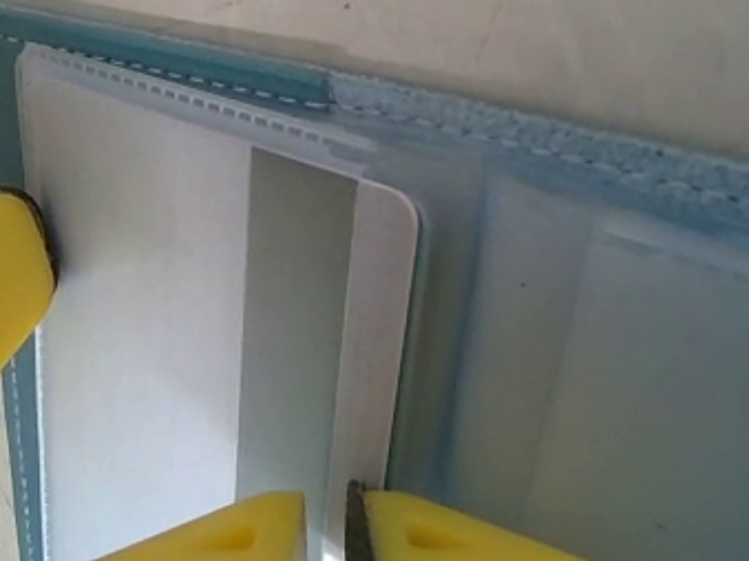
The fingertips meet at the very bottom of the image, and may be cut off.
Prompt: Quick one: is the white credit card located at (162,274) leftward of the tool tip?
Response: Yes.

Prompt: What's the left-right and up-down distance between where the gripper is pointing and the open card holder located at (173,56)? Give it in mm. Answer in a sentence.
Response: Relative to where the gripper currently aims, the open card holder located at (173,56) lies 18 millimetres to the left and 45 millimetres up.

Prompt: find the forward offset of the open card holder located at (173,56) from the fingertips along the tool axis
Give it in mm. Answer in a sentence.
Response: The fingertips would draw even with the open card holder located at (173,56) after a forward move of 27 millimetres.

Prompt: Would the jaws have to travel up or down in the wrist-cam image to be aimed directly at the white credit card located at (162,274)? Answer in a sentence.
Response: Going by the hand-eye camera, the hand must shift toward the white credit card located at (162,274) up.

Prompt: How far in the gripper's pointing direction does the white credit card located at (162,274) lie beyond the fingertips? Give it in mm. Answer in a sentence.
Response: Ignoring sideways offset, the white credit card located at (162,274) is ahead of the fingertips along the tool axis by 21 millimetres.

